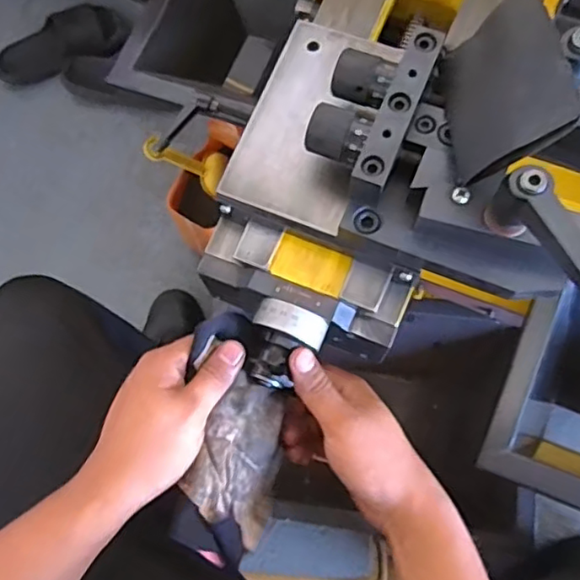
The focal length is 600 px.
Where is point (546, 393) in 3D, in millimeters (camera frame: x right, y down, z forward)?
(322, 132, 777)

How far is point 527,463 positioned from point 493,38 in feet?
1.396

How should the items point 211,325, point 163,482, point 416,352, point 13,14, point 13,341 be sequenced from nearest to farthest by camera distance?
1. point 163,482
2. point 211,325
3. point 13,341
4. point 416,352
5. point 13,14

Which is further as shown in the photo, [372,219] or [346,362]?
[346,362]

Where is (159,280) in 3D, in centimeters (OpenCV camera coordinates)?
(-23.7, -1.6, 107.6)

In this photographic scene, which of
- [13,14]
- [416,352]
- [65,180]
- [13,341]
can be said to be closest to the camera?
[13,341]

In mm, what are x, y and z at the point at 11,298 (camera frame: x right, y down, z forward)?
(-248, 8, 522)

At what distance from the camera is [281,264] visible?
0.425 m

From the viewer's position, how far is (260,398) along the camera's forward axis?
0.422 m

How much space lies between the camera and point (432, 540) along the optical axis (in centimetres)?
37.9

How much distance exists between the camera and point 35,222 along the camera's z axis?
3.572 feet

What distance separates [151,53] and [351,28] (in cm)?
42.6

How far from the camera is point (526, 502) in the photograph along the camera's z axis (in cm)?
84.3

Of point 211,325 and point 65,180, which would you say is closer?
point 211,325

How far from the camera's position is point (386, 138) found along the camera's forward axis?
36.5 cm

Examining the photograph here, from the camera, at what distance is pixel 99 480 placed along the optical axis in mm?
362

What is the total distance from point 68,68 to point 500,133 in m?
1.069

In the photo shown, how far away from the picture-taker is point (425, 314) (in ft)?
3.054

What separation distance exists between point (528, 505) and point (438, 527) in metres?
0.542

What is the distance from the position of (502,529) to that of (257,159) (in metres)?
0.678

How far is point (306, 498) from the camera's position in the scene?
87.3cm

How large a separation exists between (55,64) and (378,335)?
1032 millimetres

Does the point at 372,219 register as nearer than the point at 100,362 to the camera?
Yes
